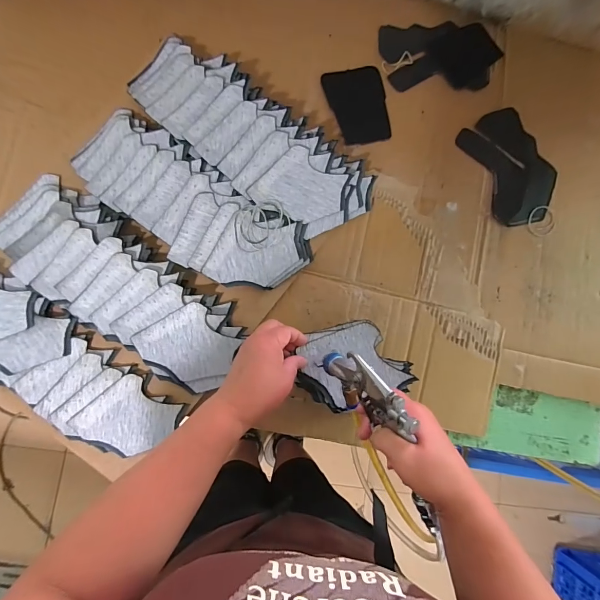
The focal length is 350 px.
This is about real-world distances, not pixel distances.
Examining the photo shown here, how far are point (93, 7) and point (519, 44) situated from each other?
0.741m

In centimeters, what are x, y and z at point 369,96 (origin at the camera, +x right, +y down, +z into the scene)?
(11.2, -33.0, 56.6)

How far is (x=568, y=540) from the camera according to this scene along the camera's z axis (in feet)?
4.348

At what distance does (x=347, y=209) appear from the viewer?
51.7 centimetres

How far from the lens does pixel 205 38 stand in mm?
555

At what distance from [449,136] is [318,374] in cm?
43.7

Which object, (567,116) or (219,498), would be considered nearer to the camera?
(567,116)

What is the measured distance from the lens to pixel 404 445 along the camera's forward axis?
0.318 m

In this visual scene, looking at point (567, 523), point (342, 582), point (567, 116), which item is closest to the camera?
point (342, 582)

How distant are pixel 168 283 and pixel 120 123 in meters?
0.245

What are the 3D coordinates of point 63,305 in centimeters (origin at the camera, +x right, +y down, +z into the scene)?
(-31.9, 0.7, 47.2)

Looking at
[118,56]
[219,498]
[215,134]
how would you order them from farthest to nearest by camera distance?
1. [219,498]
2. [118,56]
3. [215,134]

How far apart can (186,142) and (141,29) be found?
0.233 meters

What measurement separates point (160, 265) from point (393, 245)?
0.344 metres

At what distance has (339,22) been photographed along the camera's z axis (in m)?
0.574

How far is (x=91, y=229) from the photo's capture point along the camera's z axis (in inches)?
18.67

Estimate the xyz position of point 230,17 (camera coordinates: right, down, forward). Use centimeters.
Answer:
(-11.3, -46.0, 56.8)

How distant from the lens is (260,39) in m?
0.563

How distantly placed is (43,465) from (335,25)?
1.497 metres

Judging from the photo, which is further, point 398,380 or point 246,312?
point 246,312

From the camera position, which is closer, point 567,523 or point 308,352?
point 308,352

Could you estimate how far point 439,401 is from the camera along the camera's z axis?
534mm

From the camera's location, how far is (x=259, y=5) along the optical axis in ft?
1.882
